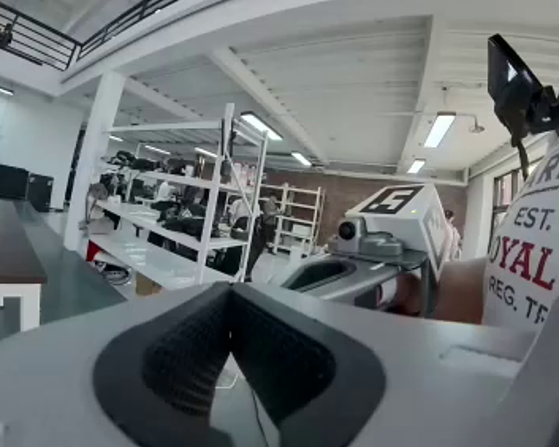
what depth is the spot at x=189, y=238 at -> About 1.48 m.
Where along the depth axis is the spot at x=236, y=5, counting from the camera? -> About 1.23 m.
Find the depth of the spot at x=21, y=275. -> About 0.38 m.
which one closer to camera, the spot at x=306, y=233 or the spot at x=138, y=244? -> The spot at x=138, y=244.
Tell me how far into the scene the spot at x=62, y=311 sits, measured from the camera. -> About 1.31 m.
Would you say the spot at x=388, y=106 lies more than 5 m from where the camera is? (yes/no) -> No.
